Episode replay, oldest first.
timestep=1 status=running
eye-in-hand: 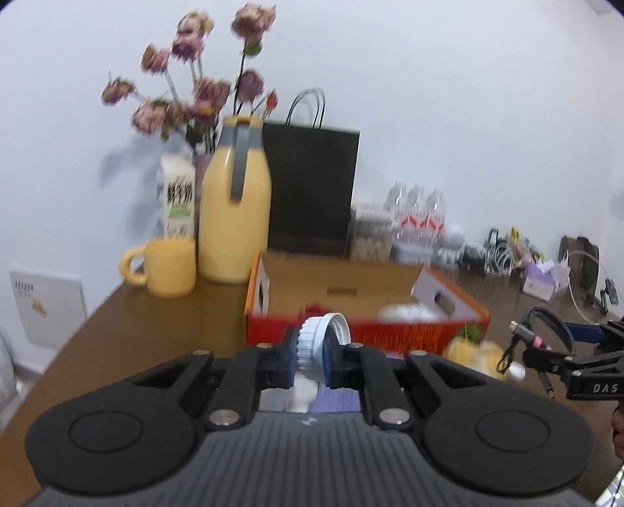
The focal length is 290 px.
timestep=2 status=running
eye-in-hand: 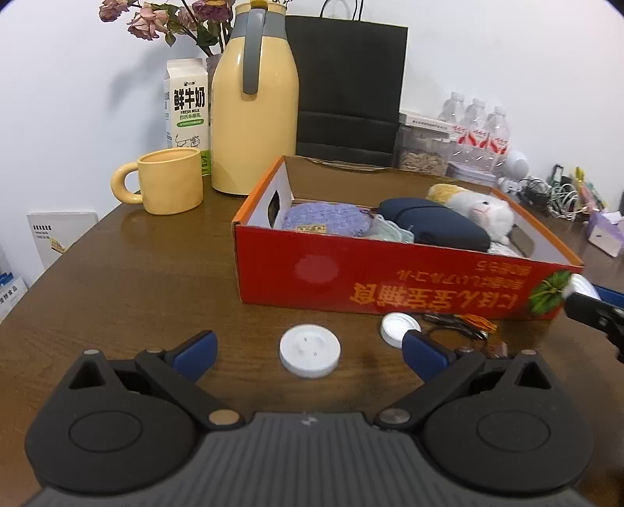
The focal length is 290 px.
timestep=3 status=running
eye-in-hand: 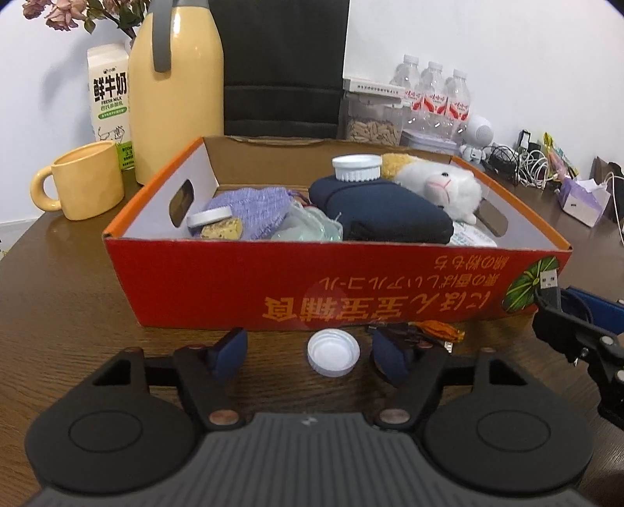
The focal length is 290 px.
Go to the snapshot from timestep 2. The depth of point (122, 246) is 0.29 m.
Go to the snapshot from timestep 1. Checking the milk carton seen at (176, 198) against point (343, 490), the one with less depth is point (343, 490).
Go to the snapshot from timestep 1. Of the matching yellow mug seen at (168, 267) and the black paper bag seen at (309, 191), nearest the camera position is the matching yellow mug.
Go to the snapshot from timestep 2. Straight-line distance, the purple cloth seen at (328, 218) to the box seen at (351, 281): 0.13 m.
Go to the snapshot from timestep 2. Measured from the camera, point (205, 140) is 0.49 m away.
